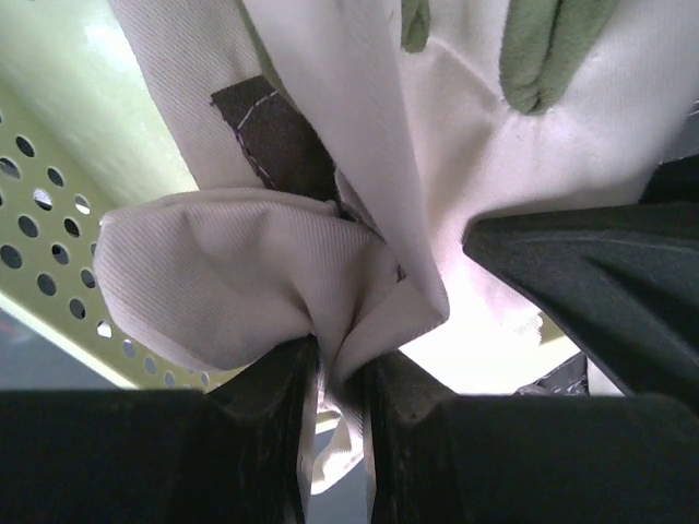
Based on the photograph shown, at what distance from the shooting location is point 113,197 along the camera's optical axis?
7.83 inches

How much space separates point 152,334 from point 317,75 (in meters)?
0.067

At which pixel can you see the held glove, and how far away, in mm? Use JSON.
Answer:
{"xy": [252, 274], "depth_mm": 106}

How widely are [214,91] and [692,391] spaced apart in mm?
132

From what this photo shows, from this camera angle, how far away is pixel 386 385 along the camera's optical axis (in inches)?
3.24

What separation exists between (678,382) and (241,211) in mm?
110

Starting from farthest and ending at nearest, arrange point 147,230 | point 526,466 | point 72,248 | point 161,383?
1. point 161,383
2. point 72,248
3. point 147,230
4. point 526,466

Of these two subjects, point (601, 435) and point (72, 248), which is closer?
point (601, 435)

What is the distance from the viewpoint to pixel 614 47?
0.078m

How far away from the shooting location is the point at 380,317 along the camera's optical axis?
0.365 feet

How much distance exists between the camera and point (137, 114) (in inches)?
6.78

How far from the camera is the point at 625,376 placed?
10.7 cm

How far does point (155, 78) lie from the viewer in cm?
10.0

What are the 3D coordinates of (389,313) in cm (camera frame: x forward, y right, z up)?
(11.0, 1.2, -1.2)

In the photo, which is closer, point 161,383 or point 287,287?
point 287,287

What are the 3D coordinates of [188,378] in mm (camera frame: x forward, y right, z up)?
(212, -76, -56)

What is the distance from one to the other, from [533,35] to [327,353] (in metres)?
0.087

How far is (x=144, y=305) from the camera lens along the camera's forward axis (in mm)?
94
